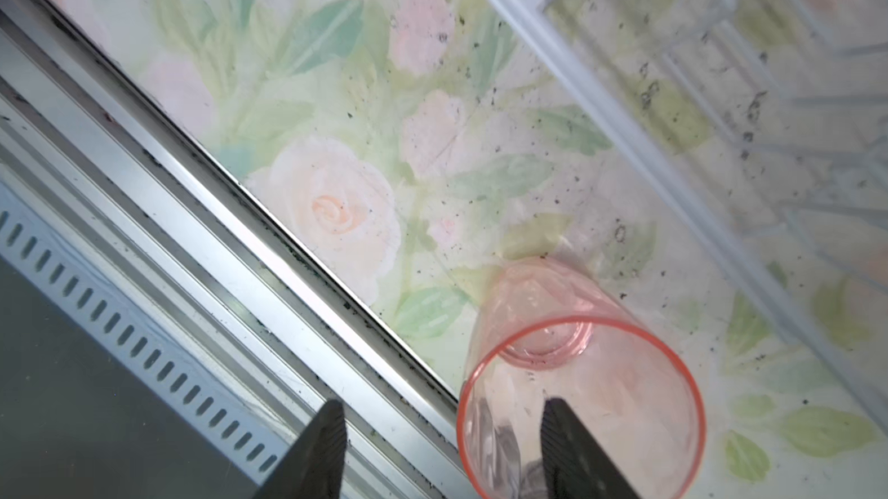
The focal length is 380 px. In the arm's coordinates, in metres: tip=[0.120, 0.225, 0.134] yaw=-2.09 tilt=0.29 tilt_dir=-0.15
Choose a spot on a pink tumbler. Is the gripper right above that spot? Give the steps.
Pink tumbler: at (557, 342)
Where the gripper would land: (462, 252)
Offset right in the image ≈ 0.055 m
Offset up in the image ≈ -0.049 m
Image right, in the arm's axes = (cos(yaw), sin(yaw)) = (cos(-2.09), sin(-2.09)) = (-0.496, -0.868)
Image up, in the arm's axes = (-sin(yaw), cos(yaw)) = (0.868, -0.496)
Move = offset right × image right + offset up × image up = 0.055 × (-0.496, -0.868) + (-0.049) × (0.868, -0.496) = (-0.070, -0.023) m
Target = tip + move = (0.120, 0.225) + (-0.070, -0.023) = (0.050, 0.202) m
Length of the move = √((-0.070)² + (-0.023)²) = 0.074 m
Lined up (within 0.02 m)? 0.074 ≥ 0.02, so no
